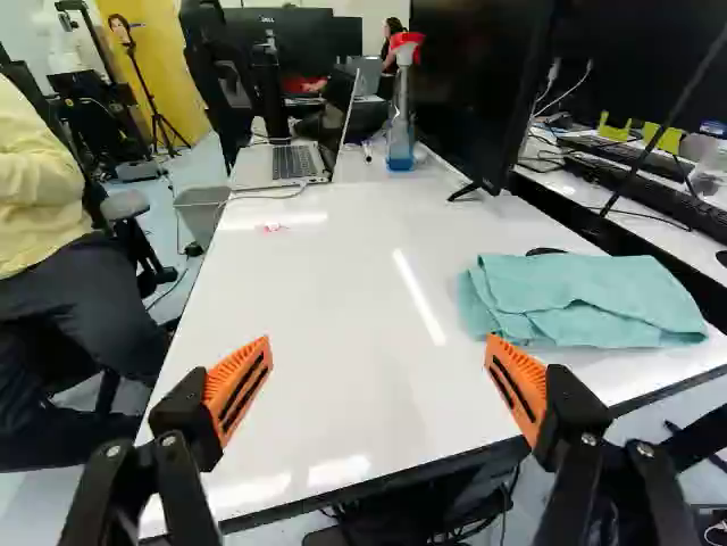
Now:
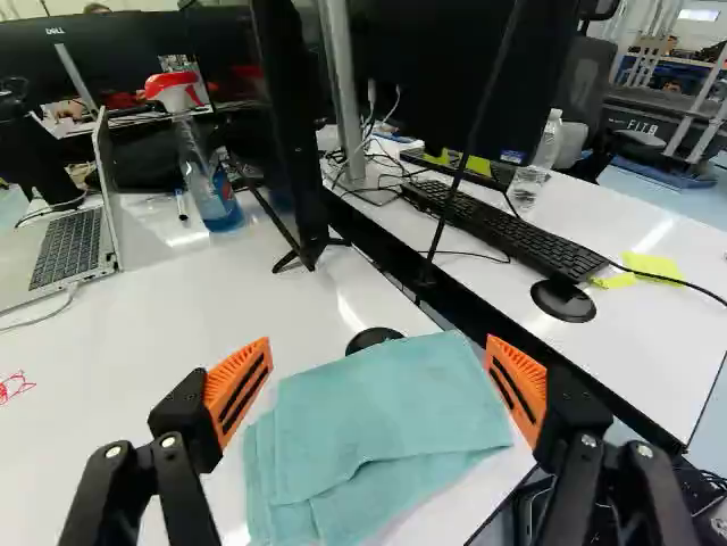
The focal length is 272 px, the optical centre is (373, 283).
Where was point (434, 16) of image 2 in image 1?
[650, 0]
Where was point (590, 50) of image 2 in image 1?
out of view
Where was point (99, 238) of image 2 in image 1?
[313, 160]
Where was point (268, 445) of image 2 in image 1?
[484, 281]
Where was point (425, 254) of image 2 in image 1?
[597, 210]
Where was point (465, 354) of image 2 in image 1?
[659, 271]
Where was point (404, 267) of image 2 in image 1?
[571, 220]
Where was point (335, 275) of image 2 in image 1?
[504, 212]
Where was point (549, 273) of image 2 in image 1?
out of view
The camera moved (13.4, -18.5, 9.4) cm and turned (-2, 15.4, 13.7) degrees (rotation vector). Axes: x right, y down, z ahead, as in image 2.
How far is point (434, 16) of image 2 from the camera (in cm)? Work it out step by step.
Same point in image 1: (650, 0)
Lens distortion: too large to triangulate
Estimated depth ≈ 44.2 cm
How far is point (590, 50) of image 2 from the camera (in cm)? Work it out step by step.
Same point in image 1: out of view, so can't triangulate
Estimated depth ≈ 123.6 cm
